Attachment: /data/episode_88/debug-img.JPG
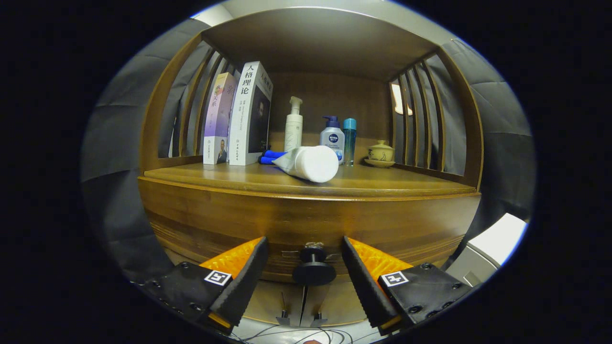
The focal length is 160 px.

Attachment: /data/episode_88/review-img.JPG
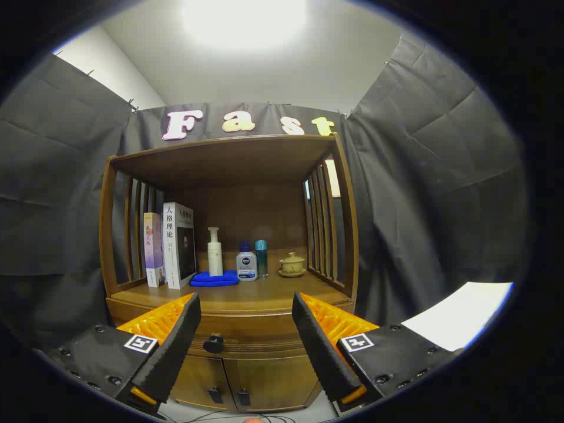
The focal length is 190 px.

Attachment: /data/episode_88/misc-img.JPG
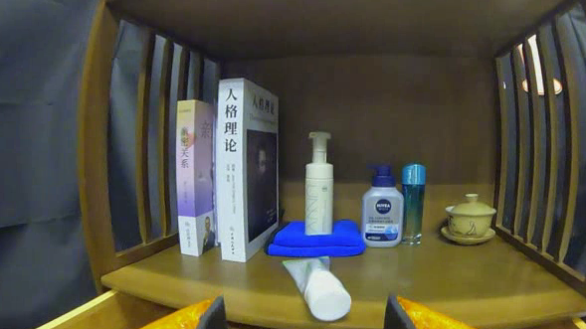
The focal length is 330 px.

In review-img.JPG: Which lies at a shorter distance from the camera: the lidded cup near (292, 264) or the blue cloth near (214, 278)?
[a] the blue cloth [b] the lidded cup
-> a
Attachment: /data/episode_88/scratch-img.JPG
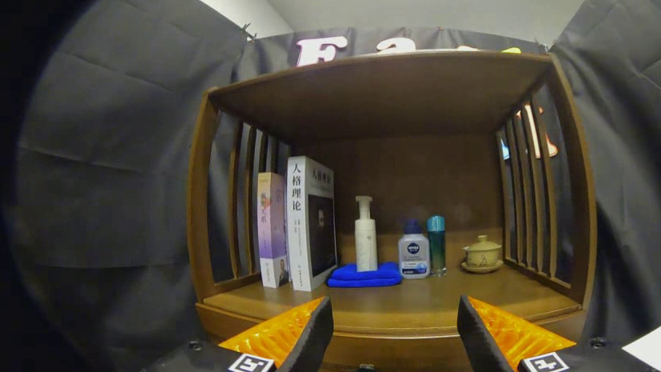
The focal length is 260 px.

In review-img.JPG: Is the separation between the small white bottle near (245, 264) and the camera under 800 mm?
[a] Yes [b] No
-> a
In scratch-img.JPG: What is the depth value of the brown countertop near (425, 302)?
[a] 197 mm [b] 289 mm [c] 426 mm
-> b
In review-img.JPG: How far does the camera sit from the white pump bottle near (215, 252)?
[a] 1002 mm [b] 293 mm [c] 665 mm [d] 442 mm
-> d
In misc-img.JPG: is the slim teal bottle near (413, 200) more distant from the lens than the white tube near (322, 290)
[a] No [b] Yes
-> b
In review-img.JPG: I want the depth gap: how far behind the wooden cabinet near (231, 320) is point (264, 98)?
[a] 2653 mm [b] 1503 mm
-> b
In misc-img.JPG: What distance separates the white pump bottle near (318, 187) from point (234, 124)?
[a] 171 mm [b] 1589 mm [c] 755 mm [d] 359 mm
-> a
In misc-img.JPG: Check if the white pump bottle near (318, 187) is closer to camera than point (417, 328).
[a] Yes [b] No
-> b
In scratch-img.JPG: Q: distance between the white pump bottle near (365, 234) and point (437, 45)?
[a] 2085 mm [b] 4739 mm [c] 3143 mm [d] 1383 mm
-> d
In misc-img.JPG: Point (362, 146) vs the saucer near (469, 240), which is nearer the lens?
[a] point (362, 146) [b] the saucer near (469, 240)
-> b
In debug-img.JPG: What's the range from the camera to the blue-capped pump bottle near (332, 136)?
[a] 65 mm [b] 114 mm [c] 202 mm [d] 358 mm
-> d
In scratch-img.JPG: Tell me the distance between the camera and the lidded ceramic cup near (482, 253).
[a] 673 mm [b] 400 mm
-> b
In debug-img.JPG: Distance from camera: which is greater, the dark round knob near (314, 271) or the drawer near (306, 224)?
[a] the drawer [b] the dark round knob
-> a
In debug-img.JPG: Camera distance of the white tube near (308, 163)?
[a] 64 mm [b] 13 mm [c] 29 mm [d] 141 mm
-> d
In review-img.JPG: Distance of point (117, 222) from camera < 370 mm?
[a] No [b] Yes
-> a
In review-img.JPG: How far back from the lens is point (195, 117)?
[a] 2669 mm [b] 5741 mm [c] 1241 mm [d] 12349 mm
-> c
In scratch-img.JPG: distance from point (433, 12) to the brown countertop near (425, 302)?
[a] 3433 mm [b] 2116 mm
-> b
